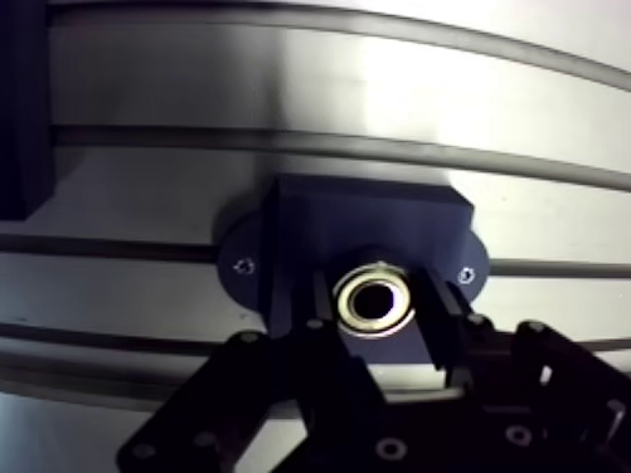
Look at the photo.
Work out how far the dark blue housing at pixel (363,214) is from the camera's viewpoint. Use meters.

0.174 m.

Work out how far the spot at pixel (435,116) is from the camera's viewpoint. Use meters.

0.187 m.

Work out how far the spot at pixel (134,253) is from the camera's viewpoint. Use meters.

0.202 m.

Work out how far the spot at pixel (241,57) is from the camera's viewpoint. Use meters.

0.171 m.

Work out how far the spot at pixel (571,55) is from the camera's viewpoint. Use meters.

0.186 m.

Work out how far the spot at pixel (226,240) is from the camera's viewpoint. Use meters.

0.190 m.

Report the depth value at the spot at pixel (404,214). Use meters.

0.175 m.

